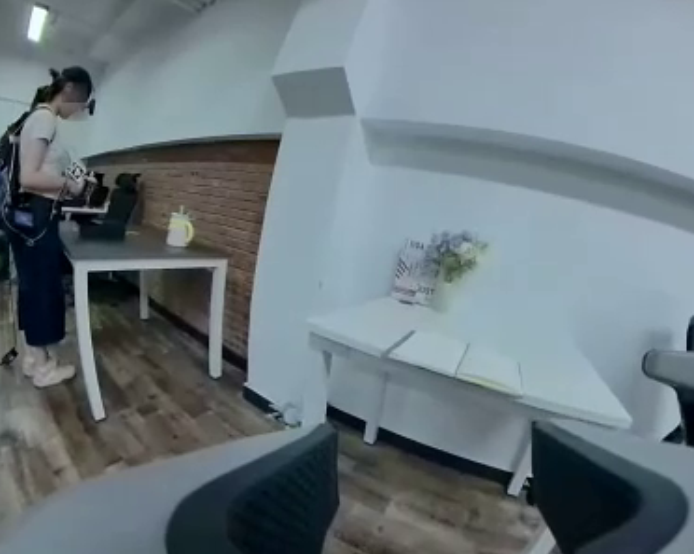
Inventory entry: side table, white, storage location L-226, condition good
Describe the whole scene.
This is an indoor room with a wood-look floor, pale walls and a section of brick. A person wearing a cap and a backpack stands by a dark-topped table on the left, while a white table on the right holds flowers and flat, pale items. The dark jaws of a gripper show at the bottom of the view.

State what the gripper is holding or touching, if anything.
The gripper isn't holding or touching anything.

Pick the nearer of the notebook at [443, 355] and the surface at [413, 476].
The notebook at [443, 355].

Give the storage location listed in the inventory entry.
L-226

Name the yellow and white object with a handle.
A pitcher or kettle

